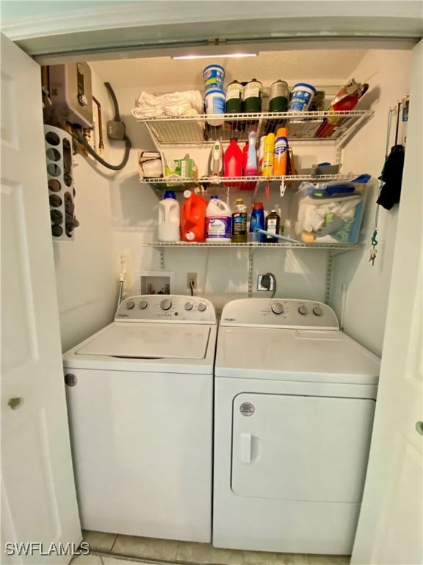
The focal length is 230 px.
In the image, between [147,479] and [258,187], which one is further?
[258,187]

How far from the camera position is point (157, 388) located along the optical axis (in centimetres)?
105

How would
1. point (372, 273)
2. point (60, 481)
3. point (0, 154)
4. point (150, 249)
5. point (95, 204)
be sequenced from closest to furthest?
point (0, 154), point (60, 481), point (372, 273), point (95, 204), point (150, 249)

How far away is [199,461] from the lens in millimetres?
1093

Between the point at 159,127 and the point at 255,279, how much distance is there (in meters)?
1.32

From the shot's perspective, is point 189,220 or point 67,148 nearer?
point 67,148

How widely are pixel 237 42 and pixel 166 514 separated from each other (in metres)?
2.07

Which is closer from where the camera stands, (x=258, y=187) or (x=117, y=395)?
(x=117, y=395)

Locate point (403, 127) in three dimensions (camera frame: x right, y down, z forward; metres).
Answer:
(0.93, -0.75, 1.10)

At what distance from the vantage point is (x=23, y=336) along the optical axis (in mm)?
850

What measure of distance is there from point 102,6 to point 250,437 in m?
1.69

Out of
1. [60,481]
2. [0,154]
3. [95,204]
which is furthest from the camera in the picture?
[95,204]

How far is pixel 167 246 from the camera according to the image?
65.9 inches

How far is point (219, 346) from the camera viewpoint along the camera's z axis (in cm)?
125

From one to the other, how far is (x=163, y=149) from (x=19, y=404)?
1.87 metres

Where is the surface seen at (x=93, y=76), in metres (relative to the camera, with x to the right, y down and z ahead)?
(-0.84, -1.46, 1.62)

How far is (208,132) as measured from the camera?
1654 mm

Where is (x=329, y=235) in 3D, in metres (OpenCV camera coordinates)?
(0.74, -0.30, 1.43)

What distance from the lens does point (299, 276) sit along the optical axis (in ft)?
6.21

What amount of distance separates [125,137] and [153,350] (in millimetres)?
1703

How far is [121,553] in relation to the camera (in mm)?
1188

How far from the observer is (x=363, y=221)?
143cm

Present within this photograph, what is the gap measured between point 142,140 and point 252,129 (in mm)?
898
